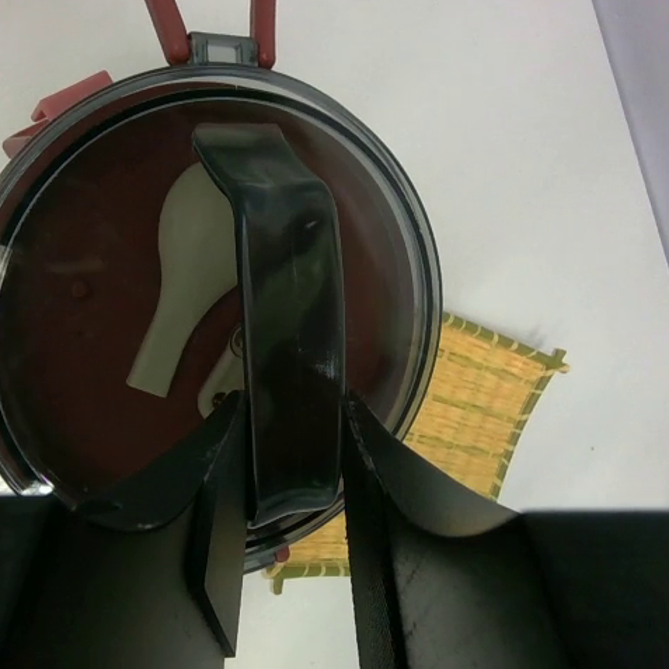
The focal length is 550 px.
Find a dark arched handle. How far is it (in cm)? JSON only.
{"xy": [284, 206], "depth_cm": 11.7}
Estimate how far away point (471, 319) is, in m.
0.436
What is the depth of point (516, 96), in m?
0.418
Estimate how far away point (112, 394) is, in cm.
16.0
